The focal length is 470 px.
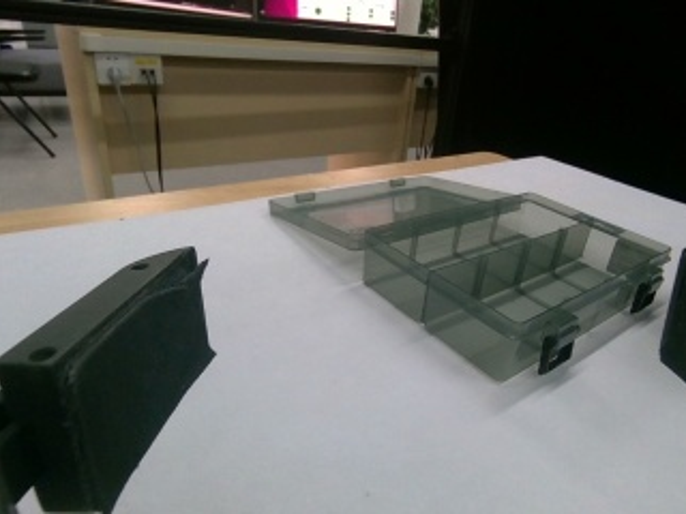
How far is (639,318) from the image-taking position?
31.4cm

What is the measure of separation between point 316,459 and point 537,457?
0.333ft

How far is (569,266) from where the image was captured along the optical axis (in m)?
0.375

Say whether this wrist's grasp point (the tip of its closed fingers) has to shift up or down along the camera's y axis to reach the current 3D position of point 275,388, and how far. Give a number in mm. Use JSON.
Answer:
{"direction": "down", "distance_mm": 66}

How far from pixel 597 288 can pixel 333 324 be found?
163mm

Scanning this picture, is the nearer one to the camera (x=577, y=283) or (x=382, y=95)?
(x=577, y=283)

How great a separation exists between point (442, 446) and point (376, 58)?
1.574m

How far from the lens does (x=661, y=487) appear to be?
0.195 m

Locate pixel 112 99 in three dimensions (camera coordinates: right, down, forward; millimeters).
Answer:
(-651, -448, 1378)

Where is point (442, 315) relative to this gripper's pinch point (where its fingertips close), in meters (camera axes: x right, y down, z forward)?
(0.041, 0.034, 0.167)

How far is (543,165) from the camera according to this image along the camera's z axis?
650mm

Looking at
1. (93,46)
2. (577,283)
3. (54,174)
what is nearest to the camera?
(577,283)

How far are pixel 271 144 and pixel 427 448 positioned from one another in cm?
150.6

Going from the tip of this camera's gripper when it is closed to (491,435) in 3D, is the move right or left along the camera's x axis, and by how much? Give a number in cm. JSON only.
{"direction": "right", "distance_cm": 5.2}

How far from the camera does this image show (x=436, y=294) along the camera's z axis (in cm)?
27.3

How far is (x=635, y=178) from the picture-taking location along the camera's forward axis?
2.801 feet

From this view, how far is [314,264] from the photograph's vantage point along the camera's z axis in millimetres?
359

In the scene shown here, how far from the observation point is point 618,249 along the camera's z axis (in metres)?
0.357

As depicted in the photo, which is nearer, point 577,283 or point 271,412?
point 271,412

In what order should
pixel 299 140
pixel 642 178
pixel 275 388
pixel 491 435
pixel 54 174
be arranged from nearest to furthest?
pixel 491 435, pixel 275 388, pixel 642 178, pixel 299 140, pixel 54 174

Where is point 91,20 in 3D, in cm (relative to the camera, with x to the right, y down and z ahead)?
(-41.3, -39.1, 80.1)

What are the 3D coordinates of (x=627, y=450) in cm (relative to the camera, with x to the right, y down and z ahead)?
(13.7, 9.4, 21.2)

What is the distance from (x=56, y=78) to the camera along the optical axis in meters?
2.765

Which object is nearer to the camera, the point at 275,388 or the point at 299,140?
the point at 275,388

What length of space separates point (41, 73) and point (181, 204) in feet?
9.466

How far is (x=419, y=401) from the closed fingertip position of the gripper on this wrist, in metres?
0.147

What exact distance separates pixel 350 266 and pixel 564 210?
198mm
